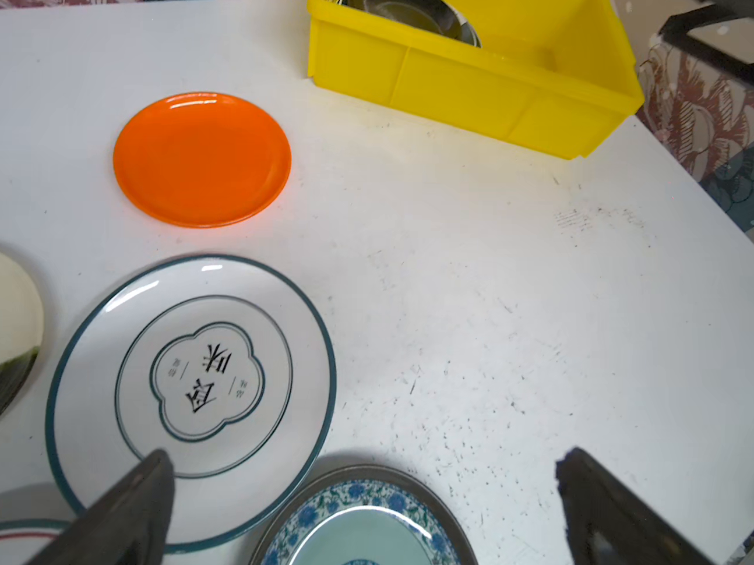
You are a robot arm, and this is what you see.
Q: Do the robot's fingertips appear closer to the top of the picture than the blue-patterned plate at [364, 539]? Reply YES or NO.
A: YES
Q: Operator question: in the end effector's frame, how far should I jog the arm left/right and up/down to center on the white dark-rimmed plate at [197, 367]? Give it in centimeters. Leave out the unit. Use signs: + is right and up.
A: -12.1, -11.6
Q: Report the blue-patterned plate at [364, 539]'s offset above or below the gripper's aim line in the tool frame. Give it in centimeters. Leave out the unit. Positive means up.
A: -19.0
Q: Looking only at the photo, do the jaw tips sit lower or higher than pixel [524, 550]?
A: higher
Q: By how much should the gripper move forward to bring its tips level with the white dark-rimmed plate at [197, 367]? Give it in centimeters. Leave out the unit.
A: 15.5
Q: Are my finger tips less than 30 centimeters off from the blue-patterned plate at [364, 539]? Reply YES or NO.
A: YES
